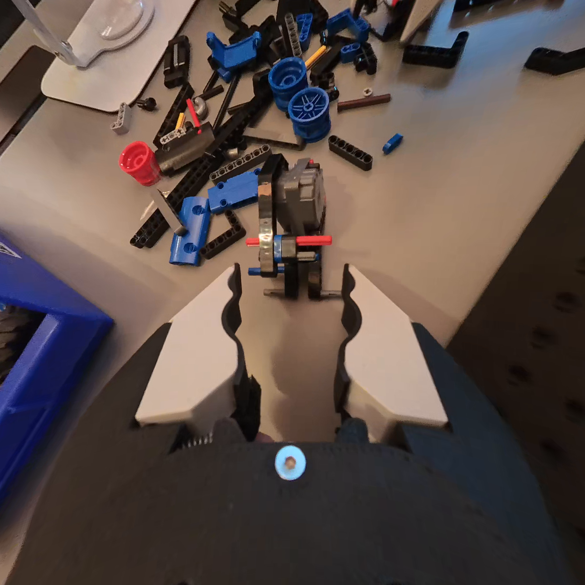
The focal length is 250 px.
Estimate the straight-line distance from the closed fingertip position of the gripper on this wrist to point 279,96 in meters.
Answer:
0.151

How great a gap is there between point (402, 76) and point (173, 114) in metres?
0.201

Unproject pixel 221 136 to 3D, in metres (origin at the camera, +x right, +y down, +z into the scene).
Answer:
(-0.057, -0.126, 0.199)

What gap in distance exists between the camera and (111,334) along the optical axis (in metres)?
0.200

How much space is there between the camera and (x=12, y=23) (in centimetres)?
82.1

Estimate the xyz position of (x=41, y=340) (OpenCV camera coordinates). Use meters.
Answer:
(-0.150, 0.029, 0.147)

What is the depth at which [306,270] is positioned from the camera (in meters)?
0.174

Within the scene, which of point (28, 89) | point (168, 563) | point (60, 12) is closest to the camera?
point (168, 563)

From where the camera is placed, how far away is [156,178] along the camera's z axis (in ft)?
0.729

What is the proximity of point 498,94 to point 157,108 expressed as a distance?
29.4 cm

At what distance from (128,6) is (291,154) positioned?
0.298m

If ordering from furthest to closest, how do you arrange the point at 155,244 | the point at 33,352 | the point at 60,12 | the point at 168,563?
1. the point at 60,12
2. the point at 155,244
3. the point at 33,352
4. the point at 168,563

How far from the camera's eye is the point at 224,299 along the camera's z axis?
0.102m

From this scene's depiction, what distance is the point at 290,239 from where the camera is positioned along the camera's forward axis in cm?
13.2

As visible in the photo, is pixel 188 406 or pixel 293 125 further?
pixel 293 125

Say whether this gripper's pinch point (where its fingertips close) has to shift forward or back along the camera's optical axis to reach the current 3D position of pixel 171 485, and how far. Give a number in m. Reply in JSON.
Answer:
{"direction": "back", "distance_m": 0.106}

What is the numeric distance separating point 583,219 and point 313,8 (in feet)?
0.885

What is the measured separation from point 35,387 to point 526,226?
31.2 centimetres

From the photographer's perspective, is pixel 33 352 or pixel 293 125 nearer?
pixel 33 352

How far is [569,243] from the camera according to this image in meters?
0.125

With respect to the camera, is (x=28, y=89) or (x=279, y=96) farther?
(x=28, y=89)

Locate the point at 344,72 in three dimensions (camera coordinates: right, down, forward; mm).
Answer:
(43, -183, 205)

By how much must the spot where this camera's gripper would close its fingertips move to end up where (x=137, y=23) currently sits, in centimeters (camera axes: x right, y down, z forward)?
(-17.4, -28.7, 12.4)

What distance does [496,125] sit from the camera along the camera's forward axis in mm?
165

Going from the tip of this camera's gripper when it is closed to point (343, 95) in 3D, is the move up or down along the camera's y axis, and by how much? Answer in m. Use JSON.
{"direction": "up", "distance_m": 0.145}

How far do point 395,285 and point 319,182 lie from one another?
0.080 metres

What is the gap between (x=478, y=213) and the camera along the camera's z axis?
0.510 feet
